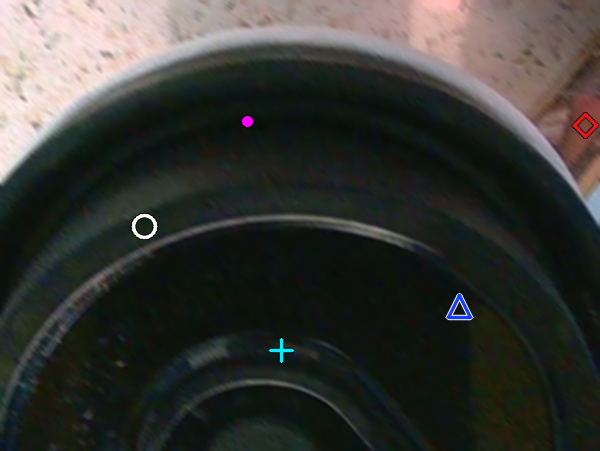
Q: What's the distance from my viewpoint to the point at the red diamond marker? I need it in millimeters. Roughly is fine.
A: Approximately 169 mm.
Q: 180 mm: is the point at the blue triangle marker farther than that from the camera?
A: No.
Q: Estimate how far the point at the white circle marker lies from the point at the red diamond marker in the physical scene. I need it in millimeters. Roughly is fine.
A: Approximately 128 mm.
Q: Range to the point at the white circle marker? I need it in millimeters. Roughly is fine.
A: Approximately 71 mm.
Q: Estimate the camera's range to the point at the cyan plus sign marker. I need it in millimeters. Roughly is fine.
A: Approximately 76 mm.
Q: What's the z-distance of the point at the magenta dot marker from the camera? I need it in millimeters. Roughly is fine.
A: Approximately 80 mm.
